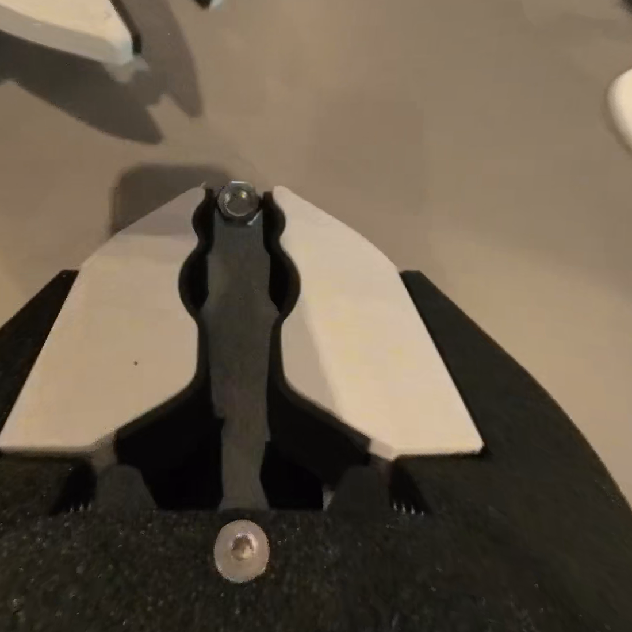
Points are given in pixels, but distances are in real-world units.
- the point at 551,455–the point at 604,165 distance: 22.5cm
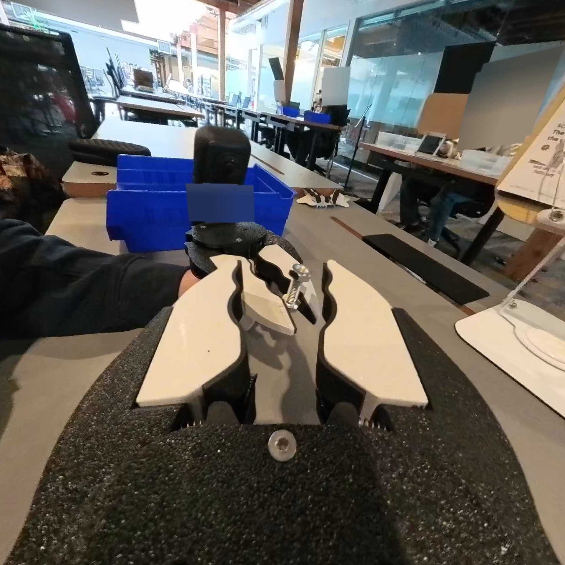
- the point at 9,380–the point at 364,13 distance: 644.3cm
